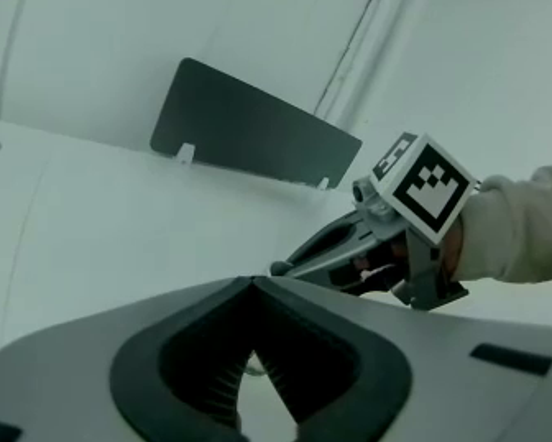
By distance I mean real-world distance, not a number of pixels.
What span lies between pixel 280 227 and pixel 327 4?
2.359 feet

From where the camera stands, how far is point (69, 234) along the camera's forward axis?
26.1 centimetres

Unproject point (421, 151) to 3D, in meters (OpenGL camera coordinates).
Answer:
(0.117, 0.050, -0.178)

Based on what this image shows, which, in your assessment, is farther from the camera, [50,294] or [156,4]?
[156,4]

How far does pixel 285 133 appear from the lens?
69.1 cm

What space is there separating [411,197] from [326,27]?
2.536 feet

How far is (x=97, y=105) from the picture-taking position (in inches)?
17.32

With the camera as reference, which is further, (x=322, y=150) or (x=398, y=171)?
(x=322, y=150)

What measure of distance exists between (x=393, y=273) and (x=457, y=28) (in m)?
1.17

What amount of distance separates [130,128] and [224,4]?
0.41 m

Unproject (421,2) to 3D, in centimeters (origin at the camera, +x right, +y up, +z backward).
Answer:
(65.9, 86.8, -71.4)

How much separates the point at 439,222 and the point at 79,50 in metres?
0.67

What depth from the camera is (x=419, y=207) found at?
0.607 feet

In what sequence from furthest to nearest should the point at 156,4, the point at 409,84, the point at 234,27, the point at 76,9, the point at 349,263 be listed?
the point at 409,84 > the point at 234,27 > the point at 156,4 > the point at 76,9 > the point at 349,263

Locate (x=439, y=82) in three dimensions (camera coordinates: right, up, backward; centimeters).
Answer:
(70.2, 53.1, -83.5)

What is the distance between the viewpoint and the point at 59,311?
0.19m

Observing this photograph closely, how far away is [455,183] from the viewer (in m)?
0.18

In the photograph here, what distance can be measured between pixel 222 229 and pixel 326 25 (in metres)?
0.73

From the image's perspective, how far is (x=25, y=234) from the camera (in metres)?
0.21

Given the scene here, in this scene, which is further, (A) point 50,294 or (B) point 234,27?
(B) point 234,27

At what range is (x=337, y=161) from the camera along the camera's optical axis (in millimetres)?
915

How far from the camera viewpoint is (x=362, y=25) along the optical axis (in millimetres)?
721

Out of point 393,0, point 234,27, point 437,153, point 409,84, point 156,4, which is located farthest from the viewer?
point 409,84
